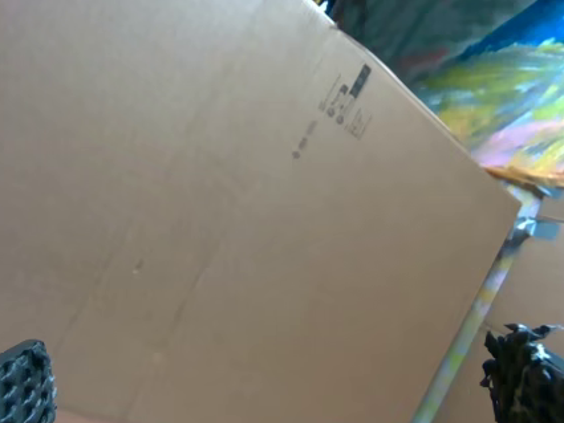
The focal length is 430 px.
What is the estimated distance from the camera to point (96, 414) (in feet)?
2.074

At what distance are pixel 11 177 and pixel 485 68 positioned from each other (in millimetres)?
1517

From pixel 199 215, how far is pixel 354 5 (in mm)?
2257

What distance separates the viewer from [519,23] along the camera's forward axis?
1512 millimetres

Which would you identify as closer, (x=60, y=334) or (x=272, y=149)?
(x=60, y=334)

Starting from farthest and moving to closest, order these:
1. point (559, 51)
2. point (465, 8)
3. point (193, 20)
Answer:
point (465, 8) → point (559, 51) → point (193, 20)

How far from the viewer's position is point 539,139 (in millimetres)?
1225

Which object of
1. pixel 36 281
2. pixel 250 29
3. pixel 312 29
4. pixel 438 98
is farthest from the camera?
pixel 438 98

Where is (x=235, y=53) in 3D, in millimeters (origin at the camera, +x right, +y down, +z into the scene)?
(-71, -238, 645)

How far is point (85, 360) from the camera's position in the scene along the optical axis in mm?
618

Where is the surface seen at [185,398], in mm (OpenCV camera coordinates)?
(-163, 314, 716)

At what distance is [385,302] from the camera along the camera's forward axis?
921 mm

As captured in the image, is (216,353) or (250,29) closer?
(250,29)

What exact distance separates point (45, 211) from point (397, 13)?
2.075 meters

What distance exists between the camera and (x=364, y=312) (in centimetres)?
89.6

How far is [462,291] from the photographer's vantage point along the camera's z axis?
1.045m

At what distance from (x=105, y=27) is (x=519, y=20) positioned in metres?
1.488

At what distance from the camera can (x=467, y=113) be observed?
1.485 metres

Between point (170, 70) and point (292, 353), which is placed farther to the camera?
point (292, 353)

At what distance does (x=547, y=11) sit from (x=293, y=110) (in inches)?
48.46

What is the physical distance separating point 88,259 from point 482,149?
1198 mm

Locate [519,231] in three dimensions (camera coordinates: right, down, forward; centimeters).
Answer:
(60.4, 5.1, 112.6)

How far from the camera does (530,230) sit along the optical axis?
112.8 cm
